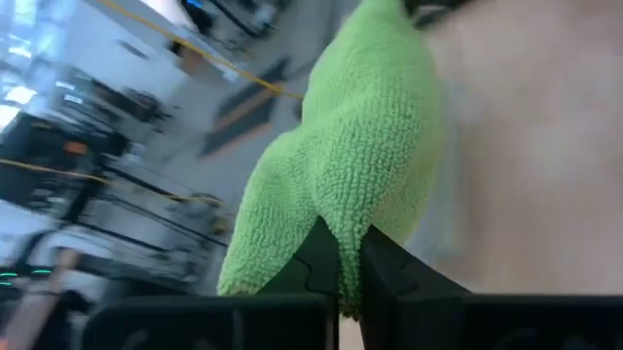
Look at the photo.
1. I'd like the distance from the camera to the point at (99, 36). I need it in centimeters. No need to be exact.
413 cm
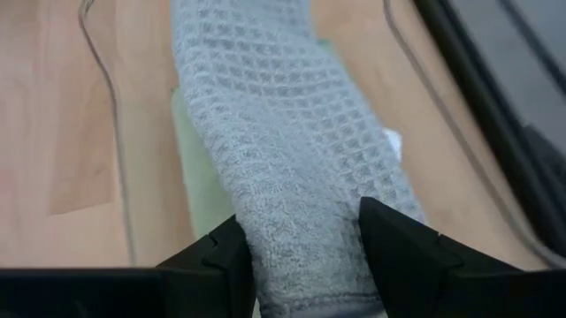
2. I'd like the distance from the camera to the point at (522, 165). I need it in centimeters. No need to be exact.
21 cm
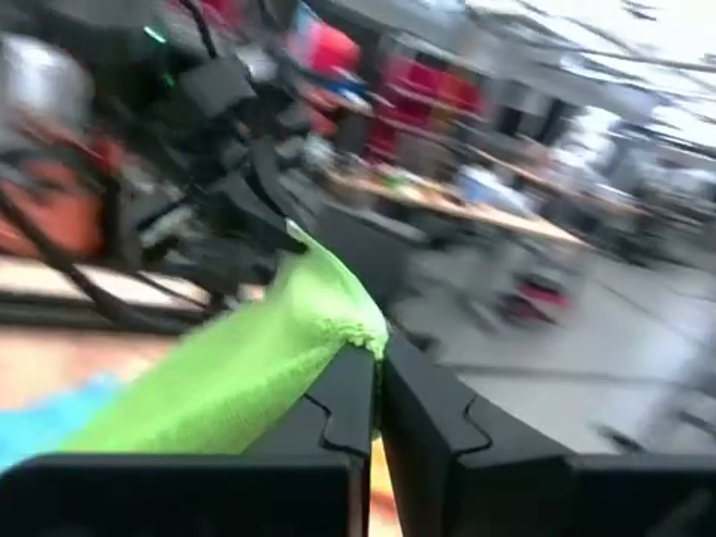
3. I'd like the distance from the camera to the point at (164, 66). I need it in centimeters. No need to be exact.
33 cm
